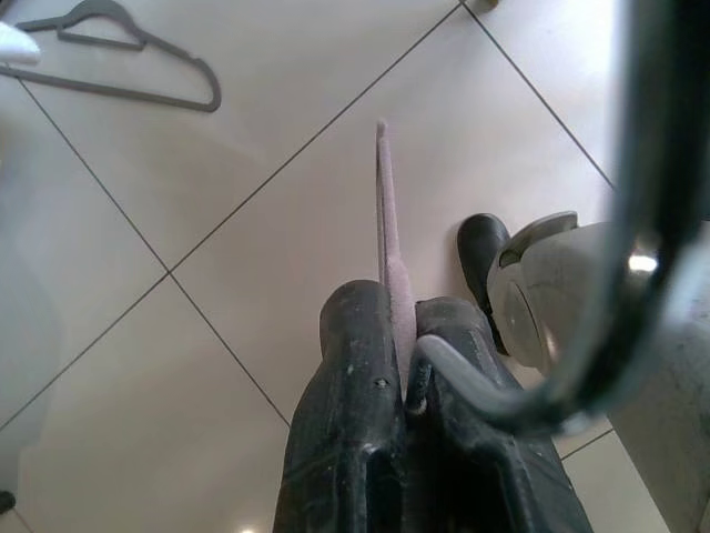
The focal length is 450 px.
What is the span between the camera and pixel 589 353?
92mm

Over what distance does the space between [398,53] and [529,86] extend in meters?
0.164

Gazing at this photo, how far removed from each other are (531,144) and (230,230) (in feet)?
1.361

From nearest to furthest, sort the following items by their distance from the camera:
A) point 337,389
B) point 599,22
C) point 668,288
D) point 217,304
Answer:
point 337,389
point 668,288
point 599,22
point 217,304

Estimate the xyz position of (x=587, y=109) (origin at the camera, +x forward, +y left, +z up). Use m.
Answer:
(0.528, -0.267, 0.186)

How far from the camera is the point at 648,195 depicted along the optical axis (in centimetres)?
7.9

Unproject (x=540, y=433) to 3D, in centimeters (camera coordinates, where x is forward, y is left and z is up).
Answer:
(7.0, -2.8, -2.6)

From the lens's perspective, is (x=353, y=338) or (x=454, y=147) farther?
(x=454, y=147)

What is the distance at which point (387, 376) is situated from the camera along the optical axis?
66 mm

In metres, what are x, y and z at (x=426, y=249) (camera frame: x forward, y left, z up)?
(0.589, -0.087, 0.023)

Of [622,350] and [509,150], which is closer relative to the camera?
[622,350]

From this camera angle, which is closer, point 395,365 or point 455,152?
point 395,365

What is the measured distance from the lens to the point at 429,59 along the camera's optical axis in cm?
55.4

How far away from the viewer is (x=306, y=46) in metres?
0.580

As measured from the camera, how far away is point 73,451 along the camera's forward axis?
80.1cm

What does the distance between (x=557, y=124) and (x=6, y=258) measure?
88.5cm

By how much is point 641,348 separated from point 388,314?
55 millimetres

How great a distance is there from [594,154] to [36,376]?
946 mm

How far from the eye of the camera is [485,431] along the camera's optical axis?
0.064 m

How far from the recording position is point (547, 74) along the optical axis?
53.2cm

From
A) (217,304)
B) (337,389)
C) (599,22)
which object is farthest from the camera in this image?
(217,304)

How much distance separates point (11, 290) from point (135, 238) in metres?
0.291

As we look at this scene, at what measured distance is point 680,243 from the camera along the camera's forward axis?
0.079 metres
